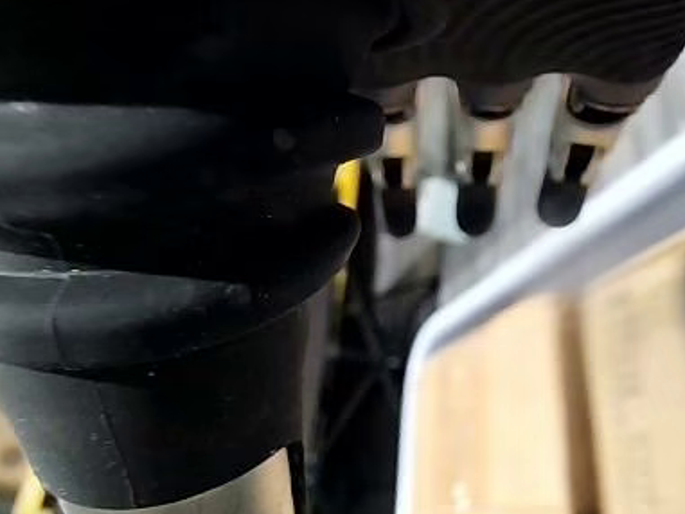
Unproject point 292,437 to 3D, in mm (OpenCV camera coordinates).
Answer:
(-8, 28, 83)

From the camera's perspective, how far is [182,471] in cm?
7.2

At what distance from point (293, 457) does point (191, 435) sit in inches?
0.82

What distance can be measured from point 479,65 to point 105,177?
7.0 cm

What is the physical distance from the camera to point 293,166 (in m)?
0.062

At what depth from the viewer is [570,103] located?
127 mm

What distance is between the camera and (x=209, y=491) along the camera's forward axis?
0.245ft

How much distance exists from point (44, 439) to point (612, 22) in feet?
0.335

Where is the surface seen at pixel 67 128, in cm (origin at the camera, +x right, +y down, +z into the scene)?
(-2.5, -1.2, 5.4)

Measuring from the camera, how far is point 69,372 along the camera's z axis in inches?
2.49

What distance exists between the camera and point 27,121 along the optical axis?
5.4 cm

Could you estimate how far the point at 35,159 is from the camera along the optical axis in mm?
54

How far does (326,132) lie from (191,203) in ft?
0.057

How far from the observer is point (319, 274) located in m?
0.070

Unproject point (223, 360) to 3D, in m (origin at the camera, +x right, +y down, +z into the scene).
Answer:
(-0.014, 0.013, 0.068)

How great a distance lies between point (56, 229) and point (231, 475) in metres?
0.039

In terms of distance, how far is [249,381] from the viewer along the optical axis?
72 millimetres
